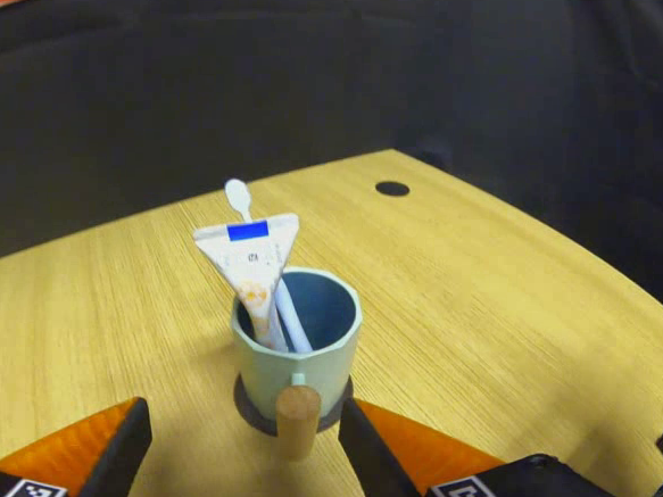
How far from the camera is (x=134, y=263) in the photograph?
1.362 feet

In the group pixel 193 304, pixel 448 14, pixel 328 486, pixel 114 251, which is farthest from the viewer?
pixel 448 14

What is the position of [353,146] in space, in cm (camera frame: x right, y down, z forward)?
(4.3, -19.4, 59.4)

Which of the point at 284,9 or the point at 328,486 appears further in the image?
the point at 284,9

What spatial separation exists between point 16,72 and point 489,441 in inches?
24.01

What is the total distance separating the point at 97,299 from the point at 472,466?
1.364ft

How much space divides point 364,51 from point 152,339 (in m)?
0.527

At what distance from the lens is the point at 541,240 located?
0.482 m

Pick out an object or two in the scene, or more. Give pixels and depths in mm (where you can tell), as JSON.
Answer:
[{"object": "dark round coaster", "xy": [248, 409]}, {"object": "white toothpaste tube", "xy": [253, 265]}, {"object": "desk", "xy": [18, 338], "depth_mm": 285}, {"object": "pale blue-green cup", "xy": [299, 358]}, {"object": "wooden knob", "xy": [297, 420]}, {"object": "white toothbrush", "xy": [239, 197]}]

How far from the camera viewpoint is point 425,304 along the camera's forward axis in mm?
352

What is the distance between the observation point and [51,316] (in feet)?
1.053

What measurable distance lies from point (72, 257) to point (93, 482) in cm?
46.2

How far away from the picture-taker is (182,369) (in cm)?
29.2

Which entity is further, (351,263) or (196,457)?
(351,263)

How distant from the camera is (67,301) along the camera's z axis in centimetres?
34.5

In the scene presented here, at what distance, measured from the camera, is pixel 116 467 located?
0.083 meters

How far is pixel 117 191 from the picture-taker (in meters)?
0.423

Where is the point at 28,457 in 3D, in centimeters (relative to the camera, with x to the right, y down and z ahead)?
(-8.7, 7.6, 6.5)
